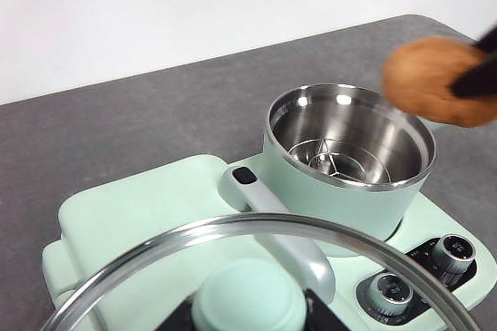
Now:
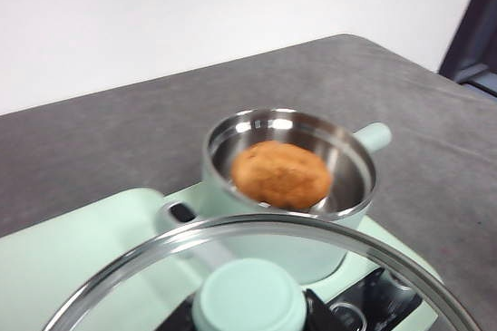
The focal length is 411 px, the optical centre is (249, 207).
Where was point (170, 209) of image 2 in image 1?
[233, 173]
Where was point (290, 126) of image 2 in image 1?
[349, 102]
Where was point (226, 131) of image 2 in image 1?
[287, 104]
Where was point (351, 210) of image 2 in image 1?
[406, 182]
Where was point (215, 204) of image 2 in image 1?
[274, 169]
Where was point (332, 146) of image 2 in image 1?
[390, 121]
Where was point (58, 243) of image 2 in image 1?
[135, 197]
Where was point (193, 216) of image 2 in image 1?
[254, 178]
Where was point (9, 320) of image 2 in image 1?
[95, 257]
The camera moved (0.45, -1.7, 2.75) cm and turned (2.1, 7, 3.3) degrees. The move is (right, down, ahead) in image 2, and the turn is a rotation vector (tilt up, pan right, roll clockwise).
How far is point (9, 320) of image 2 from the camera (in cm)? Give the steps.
Match in image 1: (95, 257)
Lens distortion: small
With the camera's turn undone = (95, 257) rotated by (-2.1, -7, -3.3) degrees = (37, 286)
Parallax in y = 286 - 320 = -34 px
Pixels from centre = 286 - 207 = 79 px
Depth = (focal length * move down - pixels from centre * move ahead) / parallax = (411 * (-1.7) - 79 * 2.75) / (-34) = (-698.7 - 217.25) / (-34) = -915.95 / (-34) = 26.9 cm
